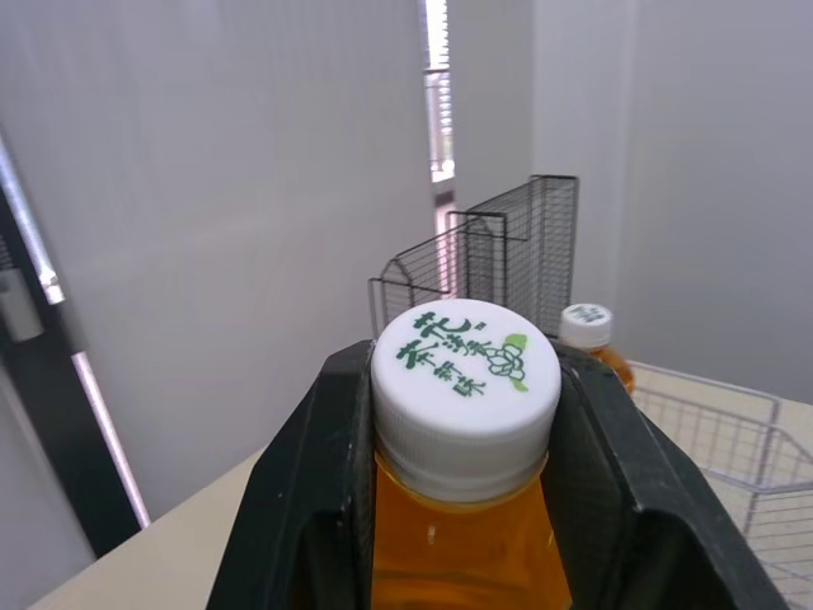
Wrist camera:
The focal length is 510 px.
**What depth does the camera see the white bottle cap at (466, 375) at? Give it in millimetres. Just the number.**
79

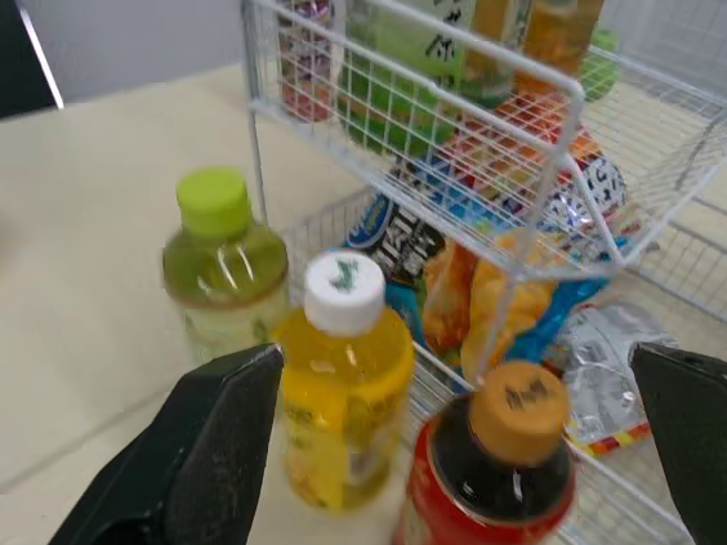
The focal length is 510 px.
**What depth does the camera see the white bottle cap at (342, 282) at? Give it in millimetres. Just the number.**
186

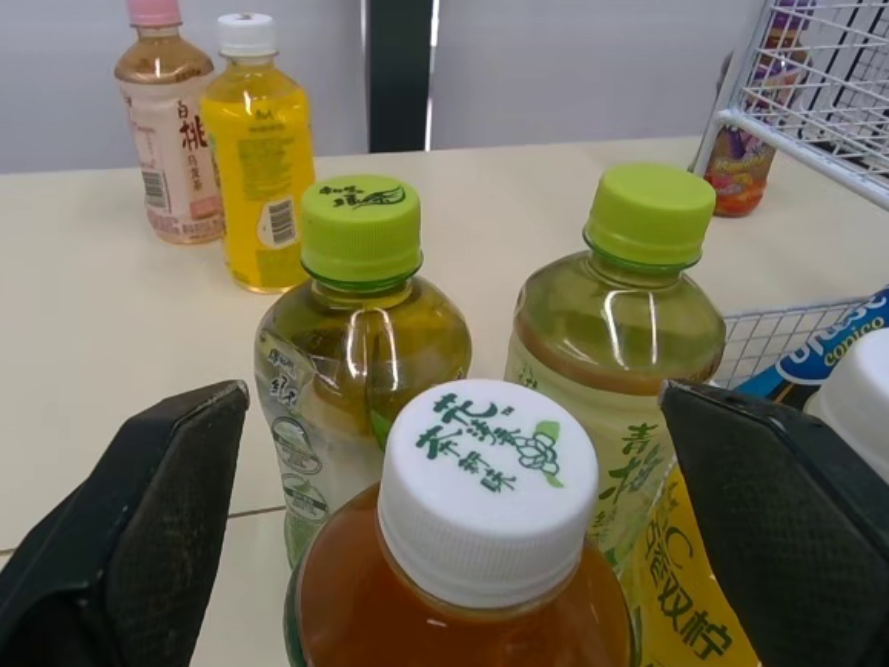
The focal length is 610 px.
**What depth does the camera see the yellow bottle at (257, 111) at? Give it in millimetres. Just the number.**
319

